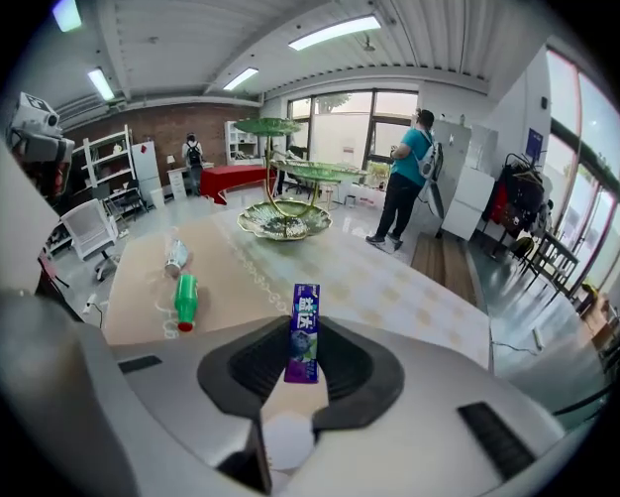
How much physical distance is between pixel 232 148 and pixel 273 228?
4972 mm

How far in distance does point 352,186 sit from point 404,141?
1.899m

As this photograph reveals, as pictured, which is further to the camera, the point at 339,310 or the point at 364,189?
the point at 364,189

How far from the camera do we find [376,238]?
6.142ft

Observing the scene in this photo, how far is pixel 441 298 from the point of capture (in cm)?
24.8

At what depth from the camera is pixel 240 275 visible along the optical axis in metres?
0.263

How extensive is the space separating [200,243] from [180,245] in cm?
6.1

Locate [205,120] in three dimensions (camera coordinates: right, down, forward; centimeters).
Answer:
(-287.4, -353.4, 282.1)

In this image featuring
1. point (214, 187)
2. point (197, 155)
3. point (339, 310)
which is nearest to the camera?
point (339, 310)

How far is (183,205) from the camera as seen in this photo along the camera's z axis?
102.37 inches

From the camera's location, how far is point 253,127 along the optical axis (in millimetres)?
261

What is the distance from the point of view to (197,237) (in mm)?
351

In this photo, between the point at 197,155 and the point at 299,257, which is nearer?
the point at 299,257

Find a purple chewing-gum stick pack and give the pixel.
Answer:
[304, 333]

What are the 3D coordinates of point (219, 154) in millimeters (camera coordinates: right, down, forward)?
(-2705, -2818, 3614)

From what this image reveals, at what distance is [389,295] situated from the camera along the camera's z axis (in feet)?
0.831

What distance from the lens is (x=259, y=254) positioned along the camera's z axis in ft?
1.052

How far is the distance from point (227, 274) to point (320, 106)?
4609 mm
